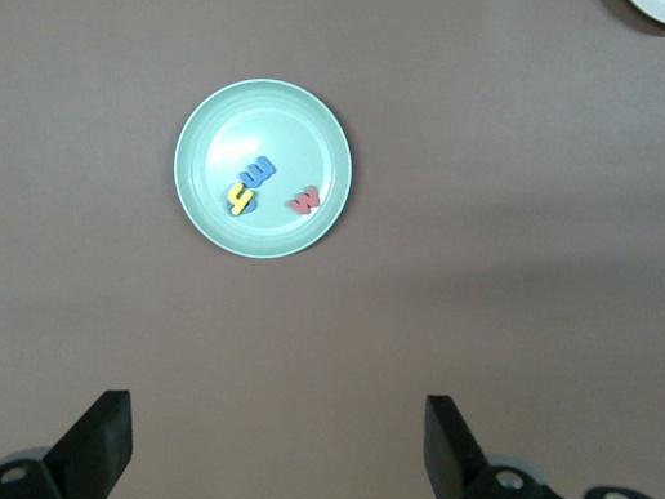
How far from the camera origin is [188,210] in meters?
0.559

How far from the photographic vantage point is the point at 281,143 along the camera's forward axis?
56.9 centimetres

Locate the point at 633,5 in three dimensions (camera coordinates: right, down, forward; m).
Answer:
(0.335, -0.272, 0.557)

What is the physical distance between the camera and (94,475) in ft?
0.409

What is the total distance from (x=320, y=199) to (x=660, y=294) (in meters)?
0.424

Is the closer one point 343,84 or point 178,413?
point 343,84

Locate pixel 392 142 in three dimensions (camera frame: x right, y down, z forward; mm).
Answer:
(69, -124, 576)

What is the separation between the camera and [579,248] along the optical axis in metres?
0.602

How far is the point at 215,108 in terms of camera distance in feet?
1.811

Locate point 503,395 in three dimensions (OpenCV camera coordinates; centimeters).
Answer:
(21.0, 18.0, 63.1)

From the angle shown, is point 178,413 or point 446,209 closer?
point 446,209

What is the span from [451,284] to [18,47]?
578 millimetres

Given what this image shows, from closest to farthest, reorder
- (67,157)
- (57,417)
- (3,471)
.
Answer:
(3,471) < (67,157) < (57,417)

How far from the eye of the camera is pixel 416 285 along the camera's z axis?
60.5 centimetres

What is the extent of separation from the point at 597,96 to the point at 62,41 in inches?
24.27

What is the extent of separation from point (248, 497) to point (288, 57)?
1.801 ft

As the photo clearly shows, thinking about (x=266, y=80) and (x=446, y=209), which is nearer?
(x=266, y=80)

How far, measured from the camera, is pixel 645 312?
61.7 cm

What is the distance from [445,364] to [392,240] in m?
0.168

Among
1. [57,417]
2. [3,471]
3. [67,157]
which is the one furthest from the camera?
[57,417]

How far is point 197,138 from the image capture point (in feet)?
1.830

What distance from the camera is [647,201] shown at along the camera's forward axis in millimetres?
595

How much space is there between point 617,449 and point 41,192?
2.548ft
